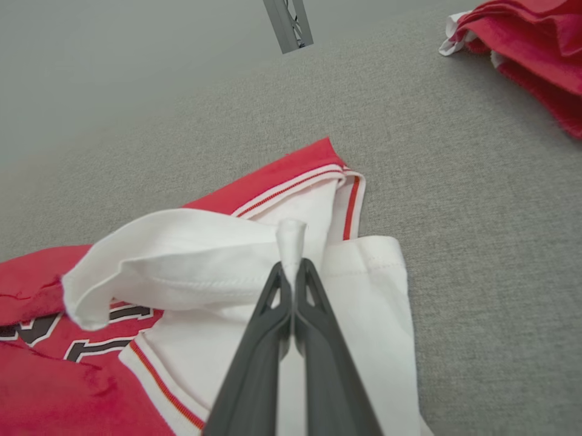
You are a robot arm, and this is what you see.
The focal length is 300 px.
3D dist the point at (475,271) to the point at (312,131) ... 13.8 cm
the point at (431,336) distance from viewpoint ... 12.2 cm
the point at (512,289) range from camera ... 12.2 cm
